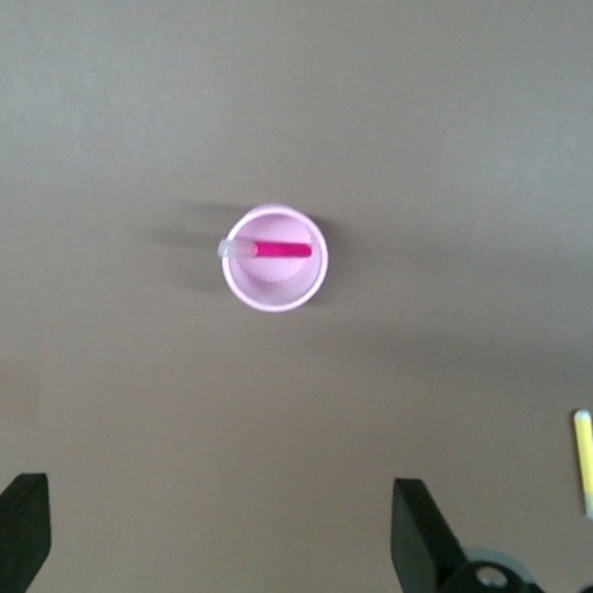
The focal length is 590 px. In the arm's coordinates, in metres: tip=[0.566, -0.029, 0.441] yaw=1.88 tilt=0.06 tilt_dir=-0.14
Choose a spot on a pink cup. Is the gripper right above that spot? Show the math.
Pink cup: at (268, 285)
Spot straight below the gripper: (256, 306)
Error right in the picture ≈ 0.010 m
Error up in the picture ≈ 0.008 m
Picture right, in the arm's axes = (cos(yaw), sin(yaw)) = (cos(1.88), sin(1.88)) = (-0.304, 0.953)
Picture up, in the arm's axes = (-sin(yaw), cos(yaw)) = (-0.953, -0.304)
Move = error right · picture right + error up · picture up = 0.010 · (-0.304, 0.953) + 0.008 · (-0.953, -0.304) = (-0.011, 0.007) m
Target = tip + move = (0.566, -0.029) + (-0.011, 0.007) = (0.555, -0.022) m
Distance to move = √((-0.011)² + 0.007²) = 0.013 m
Lined up (within 0.02 m)? 0.013 < 0.02, so yes
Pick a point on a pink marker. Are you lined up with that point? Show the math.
Pink marker: at (244, 247)
Spot straight below the gripper: (256, 306)
Error right in the picture ≈ -0.009 m
Error up in the picture ≈ 0.052 m
Picture right, in the arm's axes = (cos(yaw), sin(yaw)) = (cos(1.88), sin(1.88)) = (-0.304, 0.953)
Picture up, in the arm's axes = (-sin(yaw), cos(yaw)) = (-0.953, -0.304)
Move = error right · picture right + error up · picture up = -0.009 · (-0.304, 0.953) + 0.052 · (-0.953, -0.304) = (-0.047, -0.024) m
Target = tip + move = (0.566, -0.029) + (-0.047, -0.024) = (0.519, -0.053) m
Distance to move = √((-0.047)² + (-0.024)²) = 0.053 m
Lined up (within 0.02 m)? 0.053 ≥ 0.02, so no
